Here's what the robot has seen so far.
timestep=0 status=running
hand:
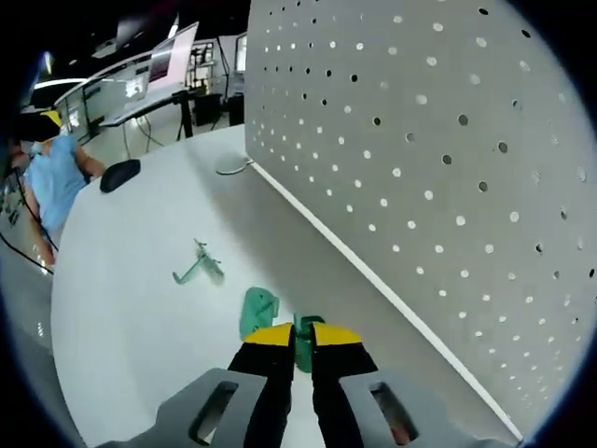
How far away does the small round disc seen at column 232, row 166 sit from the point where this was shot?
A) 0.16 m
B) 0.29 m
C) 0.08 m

B) 0.29 m

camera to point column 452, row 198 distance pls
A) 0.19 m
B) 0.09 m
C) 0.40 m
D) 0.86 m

B) 0.09 m

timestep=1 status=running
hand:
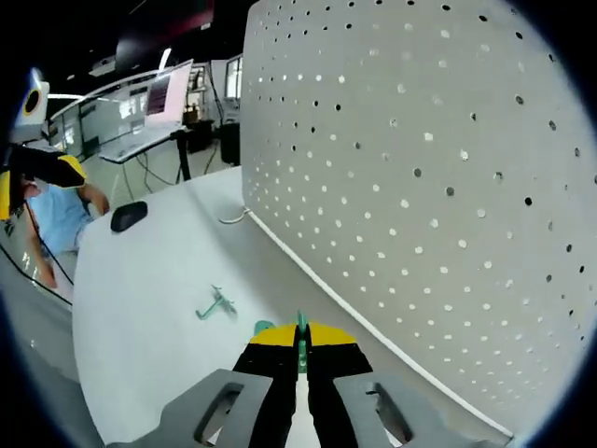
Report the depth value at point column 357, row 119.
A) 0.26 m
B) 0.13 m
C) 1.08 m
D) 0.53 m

B) 0.13 m

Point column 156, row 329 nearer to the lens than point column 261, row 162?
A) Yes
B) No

A) Yes

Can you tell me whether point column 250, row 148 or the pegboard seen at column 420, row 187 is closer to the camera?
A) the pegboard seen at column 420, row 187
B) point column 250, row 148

A) the pegboard seen at column 420, row 187

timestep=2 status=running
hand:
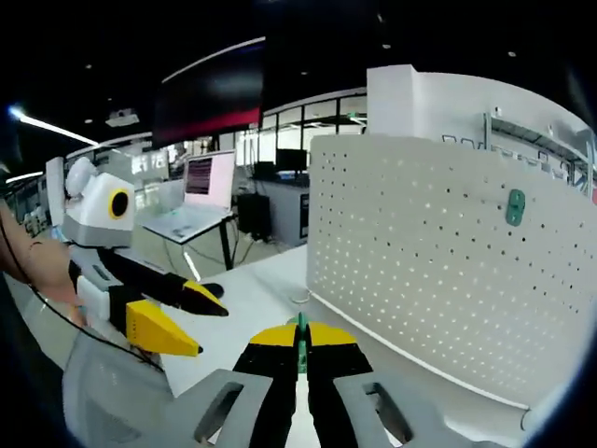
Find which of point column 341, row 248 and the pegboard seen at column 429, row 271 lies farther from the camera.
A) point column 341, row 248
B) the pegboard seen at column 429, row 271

A) point column 341, row 248

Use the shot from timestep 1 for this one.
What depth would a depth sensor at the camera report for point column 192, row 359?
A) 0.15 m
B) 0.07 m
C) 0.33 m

A) 0.15 m

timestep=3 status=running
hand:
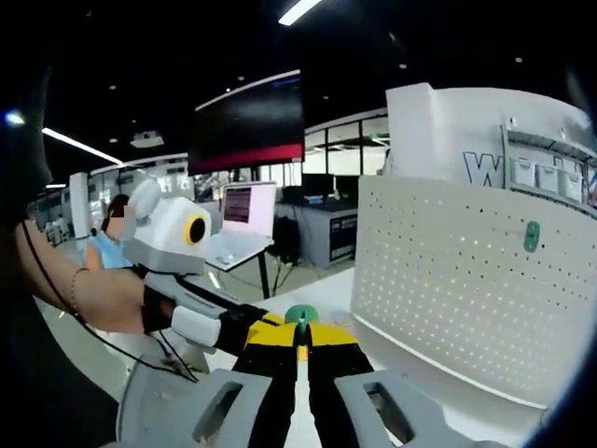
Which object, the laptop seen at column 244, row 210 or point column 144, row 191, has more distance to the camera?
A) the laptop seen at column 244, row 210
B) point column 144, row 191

A) the laptop seen at column 244, row 210

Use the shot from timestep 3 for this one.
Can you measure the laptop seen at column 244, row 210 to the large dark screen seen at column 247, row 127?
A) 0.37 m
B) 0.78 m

A) 0.37 m

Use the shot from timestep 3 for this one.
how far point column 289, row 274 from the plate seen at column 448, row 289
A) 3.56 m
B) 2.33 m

B) 2.33 m

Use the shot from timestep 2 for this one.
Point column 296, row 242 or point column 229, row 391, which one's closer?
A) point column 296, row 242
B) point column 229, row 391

B) point column 229, row 391

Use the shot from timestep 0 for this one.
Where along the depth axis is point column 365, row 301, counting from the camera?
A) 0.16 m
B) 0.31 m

A) 0.16 m

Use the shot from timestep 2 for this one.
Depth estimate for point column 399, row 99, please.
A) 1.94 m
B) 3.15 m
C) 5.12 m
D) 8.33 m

A) 1.94 m

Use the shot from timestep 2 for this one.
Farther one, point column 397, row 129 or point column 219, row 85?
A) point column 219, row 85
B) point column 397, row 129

B) point column 397, row 129

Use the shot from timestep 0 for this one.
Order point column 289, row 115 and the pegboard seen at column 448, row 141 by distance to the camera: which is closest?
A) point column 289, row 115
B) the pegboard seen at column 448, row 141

B) the pegboard seen at column 448, row 141

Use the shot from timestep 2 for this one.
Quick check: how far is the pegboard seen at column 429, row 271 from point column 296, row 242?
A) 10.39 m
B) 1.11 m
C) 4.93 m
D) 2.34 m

D) 2.34 m

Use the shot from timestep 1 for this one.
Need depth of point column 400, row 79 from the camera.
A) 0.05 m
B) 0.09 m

B) 0.09 m

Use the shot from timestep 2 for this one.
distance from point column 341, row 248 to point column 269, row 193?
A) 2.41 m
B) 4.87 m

A) 2.41 m

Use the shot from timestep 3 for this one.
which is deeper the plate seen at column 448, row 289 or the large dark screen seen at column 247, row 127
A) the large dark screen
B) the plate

A) the large dark screen

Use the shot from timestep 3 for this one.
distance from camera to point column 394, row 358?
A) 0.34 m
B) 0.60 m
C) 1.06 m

A) 0.34 m

